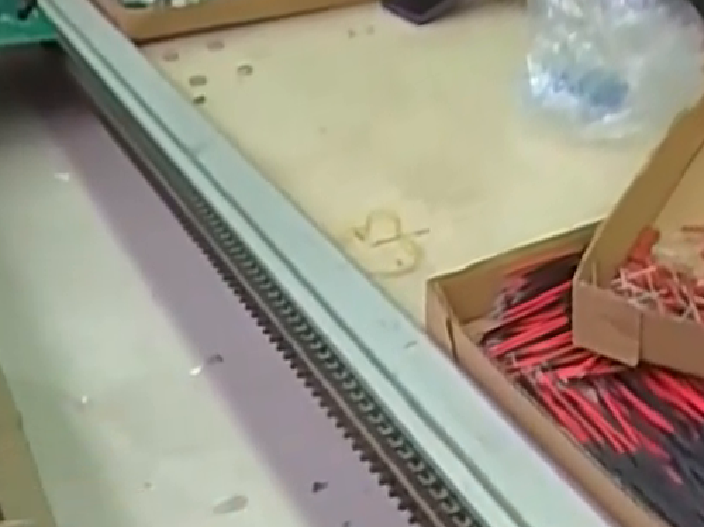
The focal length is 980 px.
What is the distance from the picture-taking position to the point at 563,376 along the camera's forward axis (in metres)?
0.481

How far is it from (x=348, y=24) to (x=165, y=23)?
188 mm

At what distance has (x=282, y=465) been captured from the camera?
62.2cm

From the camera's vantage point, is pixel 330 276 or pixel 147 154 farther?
pixel 147 154

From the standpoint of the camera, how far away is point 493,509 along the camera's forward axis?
41.1 cm

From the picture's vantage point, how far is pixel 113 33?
1.028m

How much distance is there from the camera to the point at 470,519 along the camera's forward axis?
1.362 feet

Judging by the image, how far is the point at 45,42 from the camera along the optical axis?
1.033 m

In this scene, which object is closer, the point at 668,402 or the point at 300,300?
the point at 668,402

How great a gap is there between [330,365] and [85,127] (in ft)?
2.176

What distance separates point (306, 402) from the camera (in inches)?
25.00

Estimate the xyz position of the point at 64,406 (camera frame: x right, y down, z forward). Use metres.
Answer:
(-0.200, 0.099, 0.683)

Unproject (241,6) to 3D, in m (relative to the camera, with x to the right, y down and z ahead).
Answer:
(-0.113, -0.264, 1.000)

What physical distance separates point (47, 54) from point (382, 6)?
1.189ft

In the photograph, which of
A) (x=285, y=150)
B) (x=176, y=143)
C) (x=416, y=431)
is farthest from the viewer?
(x=285, y=150)

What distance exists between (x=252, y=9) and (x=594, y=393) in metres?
0.659

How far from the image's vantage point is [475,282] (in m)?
0.526

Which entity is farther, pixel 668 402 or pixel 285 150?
pixel 285 150

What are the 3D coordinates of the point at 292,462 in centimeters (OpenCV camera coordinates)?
(-3.8, 12.6, 62.1)

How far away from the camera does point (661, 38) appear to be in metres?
0.675

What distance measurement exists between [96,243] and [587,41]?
19.89 inches

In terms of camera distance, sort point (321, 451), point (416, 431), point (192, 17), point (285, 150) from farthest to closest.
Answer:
point (192, 17), point (285, 150), point (321, 451), point (416, 431)

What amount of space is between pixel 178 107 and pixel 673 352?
20.92 inches
